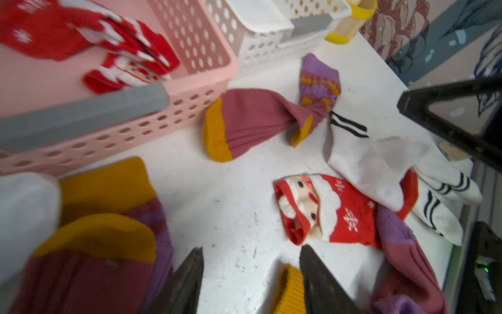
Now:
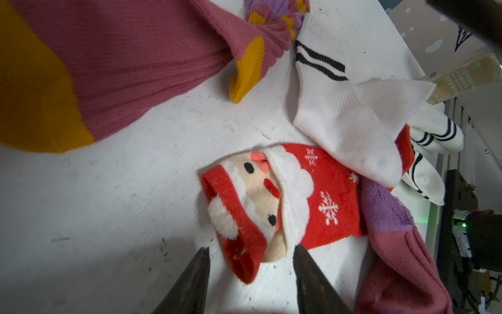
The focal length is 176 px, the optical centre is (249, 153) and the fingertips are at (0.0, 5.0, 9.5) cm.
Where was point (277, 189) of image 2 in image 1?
[317, 199]
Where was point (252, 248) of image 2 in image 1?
[302, 226]
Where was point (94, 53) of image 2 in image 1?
[237, 121]
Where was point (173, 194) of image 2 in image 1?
[260, 190]
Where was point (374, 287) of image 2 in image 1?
[387, 287]
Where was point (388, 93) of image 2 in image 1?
[397, 148]
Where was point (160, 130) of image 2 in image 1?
[255, 157]
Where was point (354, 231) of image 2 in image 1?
[371, 240]
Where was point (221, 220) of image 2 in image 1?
[286, 207]
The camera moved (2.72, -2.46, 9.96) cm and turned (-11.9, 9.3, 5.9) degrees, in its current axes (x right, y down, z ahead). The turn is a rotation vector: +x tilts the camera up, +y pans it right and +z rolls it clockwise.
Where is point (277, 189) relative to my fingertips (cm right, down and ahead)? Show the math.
Match in image 1: (317, 199)
Lens distortion: small
Corrected for the turn = (317, 199) rotated by (11.9, -9.3, -5.9) degrees = (287, 155)
Disparity in y = 155 − 189 = -34 px
Pixels from centre = 155 − 153 = 2 px
Depth = (focal length × move down − pixels from centre × move ahead) ÷ disparity = (176 × (-2.46) − 2 × 9.96) ÷ (-34) = (-432.96 − 19.92) ÷ (-34) = -452.88 ÷ (-34) = 13.3 cm
Right of the camera ≈ 2.1 cm
Down from the camera ≈ 2.5 cm
Offset = (right, down, depth) − fingertips = (2.1, 2.5, 13.3) − (0.0, 5.0, 9.5) = (2.1, -2.5, 3.8) cm
Is that point where the fingertips would close? no
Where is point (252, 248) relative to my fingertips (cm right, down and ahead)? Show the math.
Match in image 1: (302, 226)
Lens distortion: small
Corrected for the turn = (302, 226) rotated by (11.9, -9.3, -5.9) degrees = (275, 180)
Disparity in y = 180 − 248 = -68 px
Pixels from centre = 180 − 153 = 27 px
Depth = (focal length × move down − pixels from centre × move ahead) ÷ disparity = (176 × (-2.46) − 27 × 9.96) ÷ (-68) = (-432.96 − 268.92) ÷ (-68) = -701.88 ÷ (-68) = 10.3 cm
Right of the camera ≈ 0.1 cm
Down from the camera ≈ 5.2 cm
Offset = (right, down, depth) − fingertips = (0.1, 5.2, 10.3) − (0.0, 5.0, 9.5) = (0.1, 0.2, 0.8) cm
Is that point where the fingertips would close? maybe
